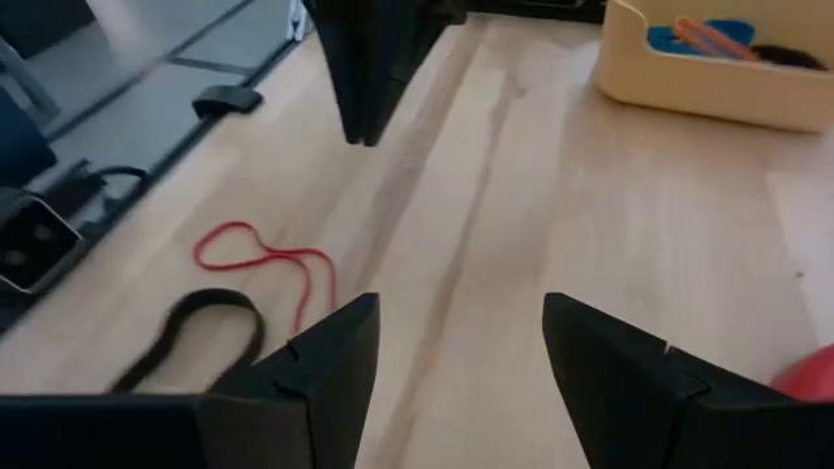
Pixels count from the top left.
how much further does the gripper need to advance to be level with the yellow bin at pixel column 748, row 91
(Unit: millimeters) 227 mm in the pointing direction.
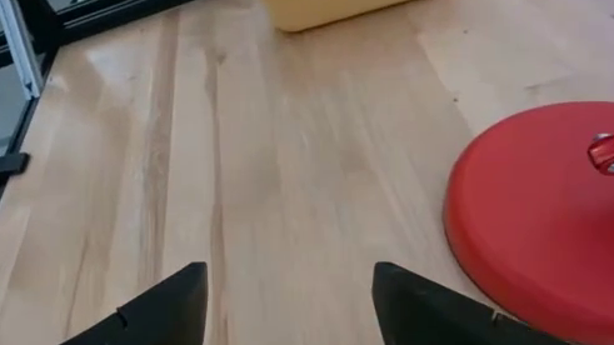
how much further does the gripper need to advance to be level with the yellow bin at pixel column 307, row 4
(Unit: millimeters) 328 mm in the pointing direction.
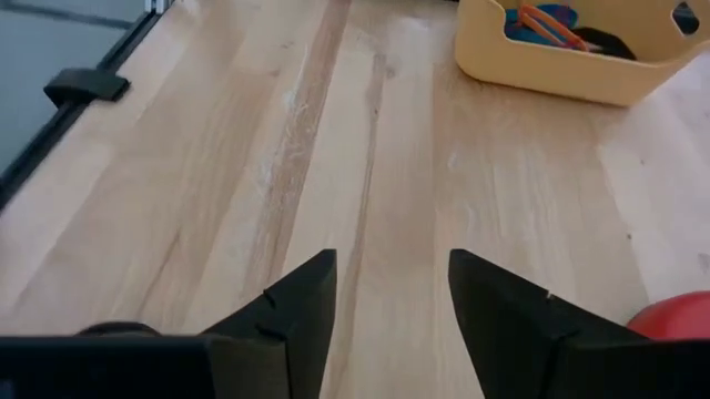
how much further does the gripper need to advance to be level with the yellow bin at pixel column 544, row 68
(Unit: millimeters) 233 mm in the pointing direction.
